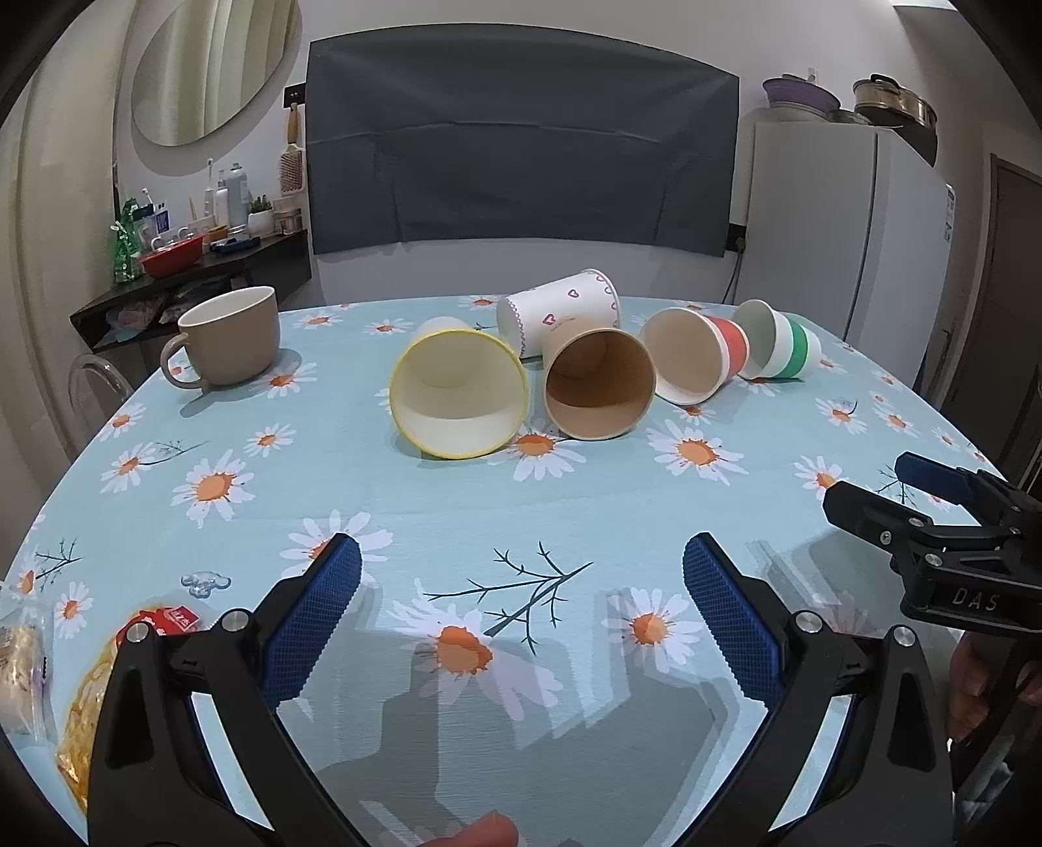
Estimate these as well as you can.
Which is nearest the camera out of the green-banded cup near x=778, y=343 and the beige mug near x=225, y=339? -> the beige mug
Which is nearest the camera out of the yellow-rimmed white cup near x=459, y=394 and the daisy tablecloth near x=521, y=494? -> the daisy tablecloth
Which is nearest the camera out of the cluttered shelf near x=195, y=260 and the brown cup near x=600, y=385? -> the brown cup
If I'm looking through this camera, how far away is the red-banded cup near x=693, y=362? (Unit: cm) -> 27.6 cm
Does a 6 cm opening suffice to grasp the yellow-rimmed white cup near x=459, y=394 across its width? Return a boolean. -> false
